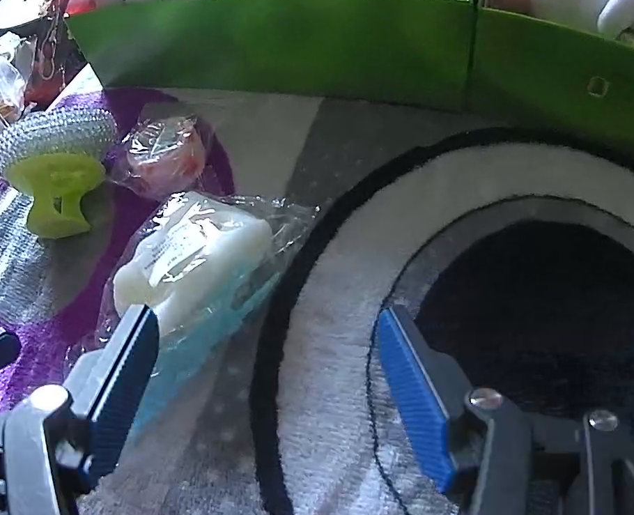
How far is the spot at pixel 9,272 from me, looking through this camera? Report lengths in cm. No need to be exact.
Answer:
Looks like 20 cm.
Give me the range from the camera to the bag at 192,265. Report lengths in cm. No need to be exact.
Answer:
Depth: 16 cm.
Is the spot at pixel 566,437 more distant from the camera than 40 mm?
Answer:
Yep.
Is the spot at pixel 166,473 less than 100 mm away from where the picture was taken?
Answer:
Nope.
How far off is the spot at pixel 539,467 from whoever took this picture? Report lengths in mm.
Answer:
That's 72 mm.
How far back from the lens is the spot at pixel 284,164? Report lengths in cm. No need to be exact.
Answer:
Looks like 22 cm.
